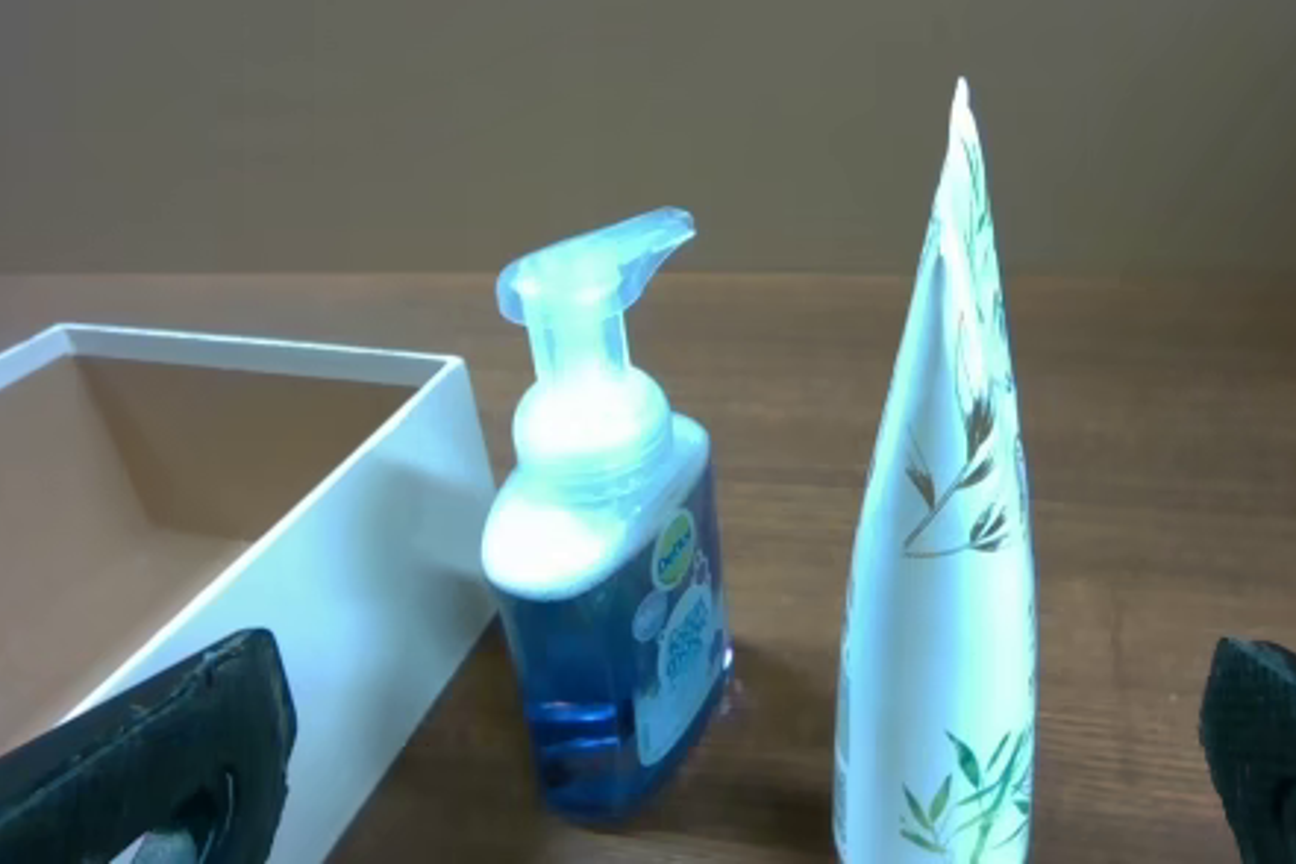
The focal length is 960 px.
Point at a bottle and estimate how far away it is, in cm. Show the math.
Location: (600, 553)
Edges: (486, 528), (711, 508)
Apparent size = √((711 - 486)² + (528 - 508)²) = 226 px
True size ≈ 6.2 cm
Depth = focal length × true size / apparent size = 960 × 6.2 / 226 = 26.3 cm
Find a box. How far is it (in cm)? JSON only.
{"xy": [145, 492], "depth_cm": 40.4}
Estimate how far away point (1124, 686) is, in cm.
31.8
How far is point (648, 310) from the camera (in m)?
0.60
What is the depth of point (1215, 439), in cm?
44.1
